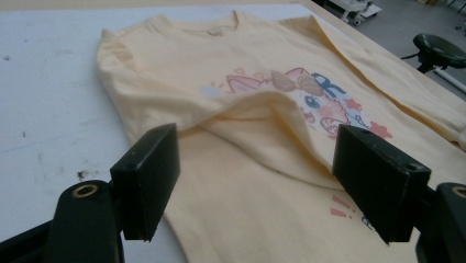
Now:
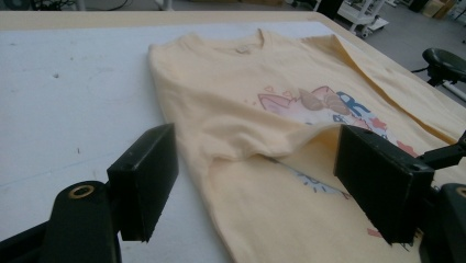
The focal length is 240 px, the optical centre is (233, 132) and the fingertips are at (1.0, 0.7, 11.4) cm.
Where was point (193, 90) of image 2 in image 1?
[156, 72]
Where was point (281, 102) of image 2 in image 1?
[251, 84]
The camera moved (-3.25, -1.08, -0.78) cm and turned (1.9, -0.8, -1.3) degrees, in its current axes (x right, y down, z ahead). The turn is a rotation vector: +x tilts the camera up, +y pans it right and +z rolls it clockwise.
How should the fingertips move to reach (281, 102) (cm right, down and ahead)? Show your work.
Match in image 1: (251, 84)
Lens distortion: small
With the camera's turn undone = (251, 84) rotated by (-1.9, 0.8, 1.3) degrees = (255, 93)
Shift in x = 255 - 281 = -26 px
Pixels from centre = 255 - 233 = 22 px
Depth = (focal length × move right - pixels from centre × move ahead) / shift = (240 × (-3.25) - 22 × (-0.78)) / (-26) = (-780 - (-17.16)) / (-26) = -762.84 / (-26) = 29.3 cm
Right of the camera = (x - centre x) × depth / focal length = (281 - 233) × 29.3 / 240 = 5.9 cm
Down from the camera = (y - centre y) × depth / focal length = (102 - 132) × 29.3 / 240 = -3.7 cm
Offset = (right, down, depth) - fingertips = (5.9, -3.7, 29.3) - (1.0, 0.7, 11.4) = (4.9, -4.4, 17.9) cm
Between the fingers? no
